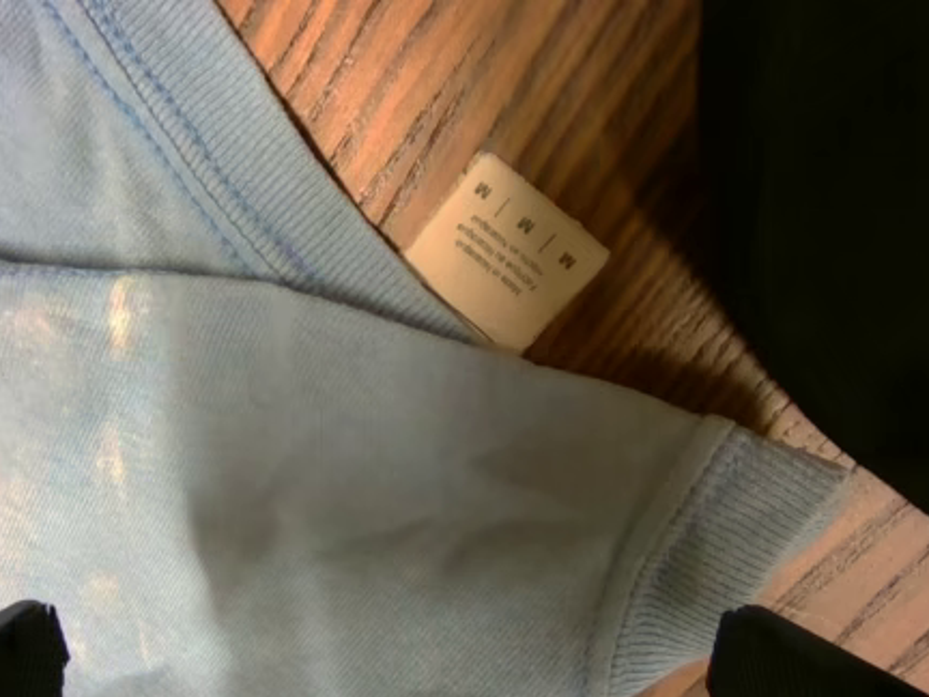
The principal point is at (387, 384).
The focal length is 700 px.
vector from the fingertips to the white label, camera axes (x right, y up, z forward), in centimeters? 1.9, 5.5, 1.8
